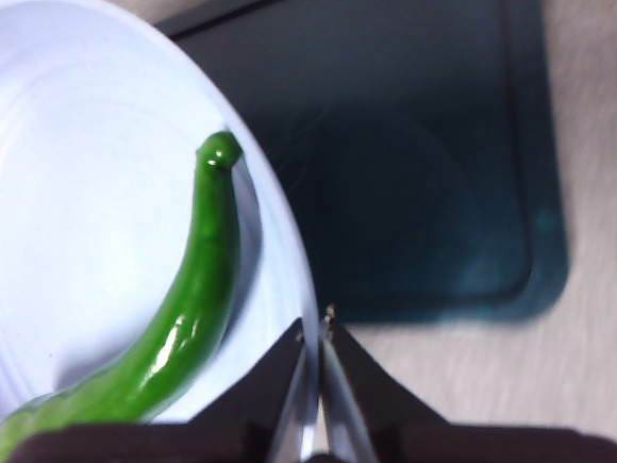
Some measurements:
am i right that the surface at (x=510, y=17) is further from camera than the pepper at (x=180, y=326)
yes

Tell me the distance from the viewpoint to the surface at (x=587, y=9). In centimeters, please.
The surface at (x=587, y=9) sits about 17.1 cm away.

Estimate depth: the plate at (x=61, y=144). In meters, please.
0.175 m from the camera.

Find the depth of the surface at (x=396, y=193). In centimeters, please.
Somewhere near 20.6 cm.

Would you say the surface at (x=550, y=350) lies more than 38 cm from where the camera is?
no

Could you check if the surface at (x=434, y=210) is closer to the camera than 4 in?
no

